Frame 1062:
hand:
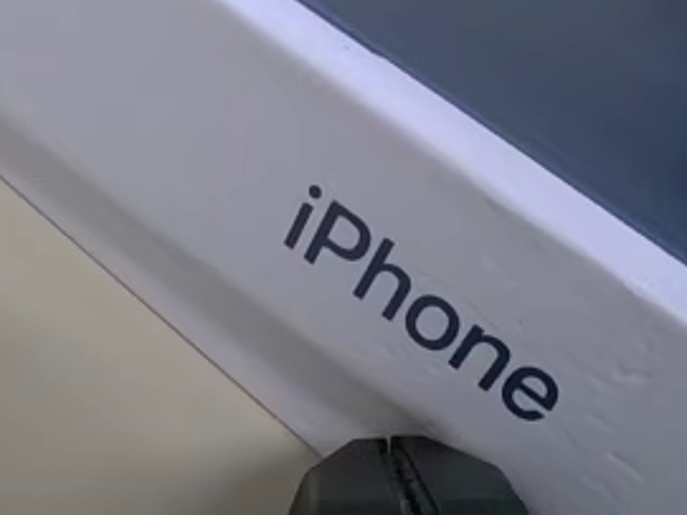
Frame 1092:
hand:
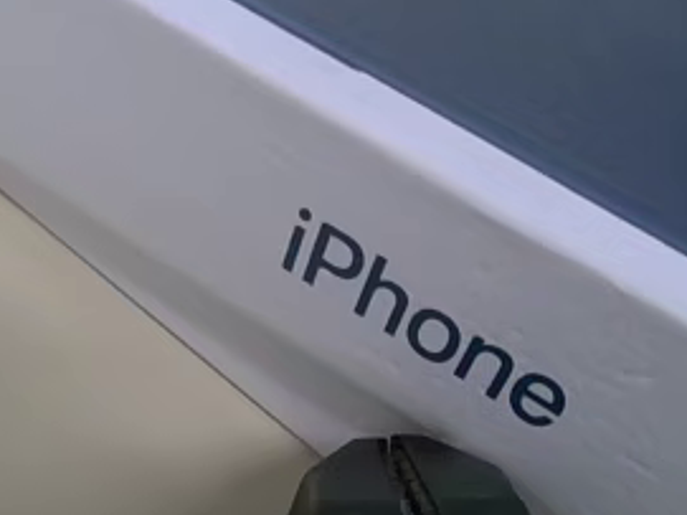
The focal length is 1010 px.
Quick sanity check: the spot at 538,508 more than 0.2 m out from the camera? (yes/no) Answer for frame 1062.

no

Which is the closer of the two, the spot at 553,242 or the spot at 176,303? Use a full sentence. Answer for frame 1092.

Looking at the spot at 553,242 and the spot at 176,303, what sits nearer the lens is the spot at 553,242.

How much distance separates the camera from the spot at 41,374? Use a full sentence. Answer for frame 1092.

The camera sees the spot at 41,374 at a depth of 0.106 m.

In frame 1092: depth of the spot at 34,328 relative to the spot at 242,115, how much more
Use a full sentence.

How much farther the spot at 34,328 is than the spot at 242,115 from the camera: 0.023 m.

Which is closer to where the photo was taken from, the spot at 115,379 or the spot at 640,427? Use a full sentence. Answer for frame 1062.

Weighing the spot at 115,379 against the spot at 640,427 for camera distance, the nearer is the spot at 640,427.

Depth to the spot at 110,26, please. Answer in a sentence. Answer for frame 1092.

The distance from the camera to the spot at 110,26 comes out to 0.091 m.

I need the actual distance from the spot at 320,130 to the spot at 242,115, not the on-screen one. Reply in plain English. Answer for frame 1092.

Straight-line distance, the spot at 320,130 to the spot at 242,115: 0.008 m.

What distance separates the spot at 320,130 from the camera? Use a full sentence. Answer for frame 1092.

The estimated depth of the spot at 320,130 from the camera is 0.083 m.

